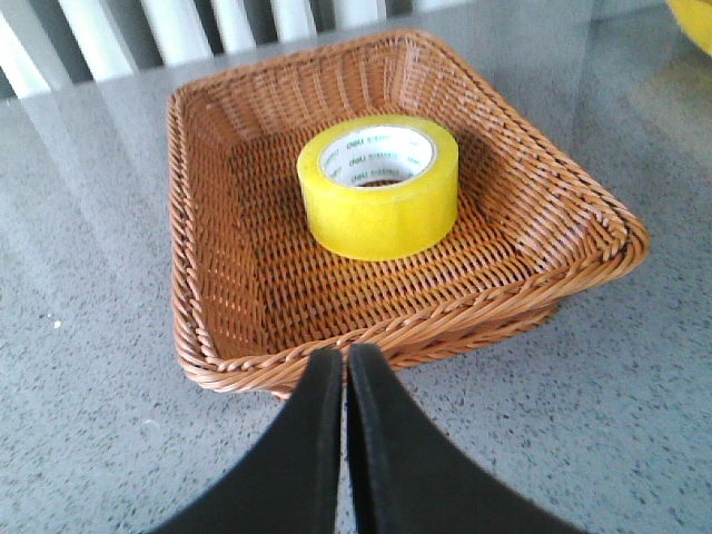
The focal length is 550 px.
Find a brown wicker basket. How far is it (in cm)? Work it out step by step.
Location: (263, 297)
Edges: (174, 250), (569, 159)
Size in pixels = sqrt((569 - 174)**2 + (250 - 159)**2) = 405 px
Physical size ~ 23.5 cm
Distance = focal length * physical size / size in pixels = 550 * 23.5 / 405 = 31.9 cm
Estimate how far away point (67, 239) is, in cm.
43.7
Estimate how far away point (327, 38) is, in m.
0.682
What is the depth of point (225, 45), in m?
0.682
